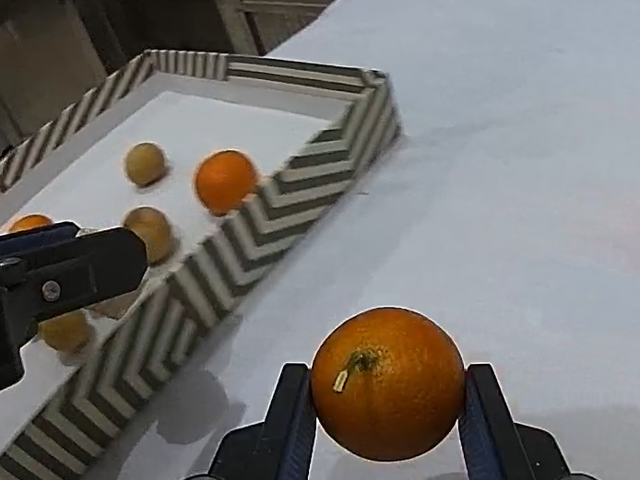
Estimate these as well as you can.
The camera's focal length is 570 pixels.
Say the brown round fruit at [143, 160] is blown rightward. Does it drift toward the middle or the edge of the image?
The middle

Scanning the photo from top to bottom, which of the orange at [389, 372] or the brown round fruit at [143, 160] would you reach first?
The brown round fruit

Taking x as the pixel column, increasing rightward, which object would argmin over x return: the brown round fruit at [143, 160] or the orange at [389, 372]?
The brown round fruit

If a lamp at the camera lit two equally pale objects, which would get more light, the orange at [389, 372] or the brown round fruit at [143, 160]?
The orange

Tearing strips off a print of this image starting at its bottom, which of the orange at [389, 372] or the brown round fruit at [143, 160] is torn away first?
The orange

